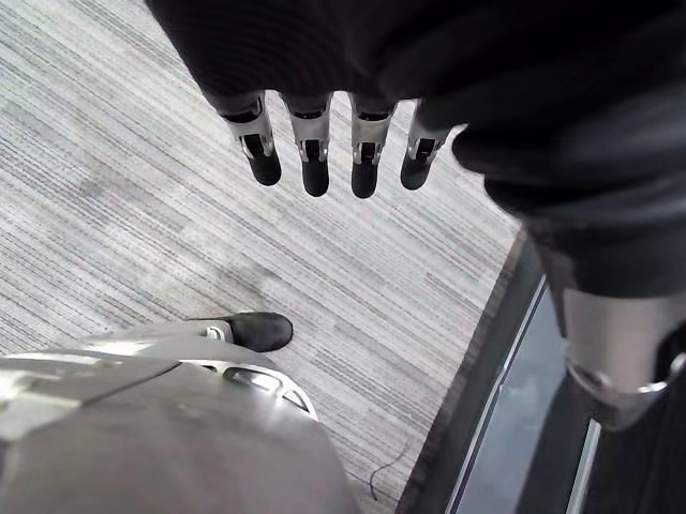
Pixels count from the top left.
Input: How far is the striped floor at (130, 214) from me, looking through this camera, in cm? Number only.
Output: 55.3
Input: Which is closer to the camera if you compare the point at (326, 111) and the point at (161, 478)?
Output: point at (161, 478)
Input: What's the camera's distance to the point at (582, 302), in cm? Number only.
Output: 7.4
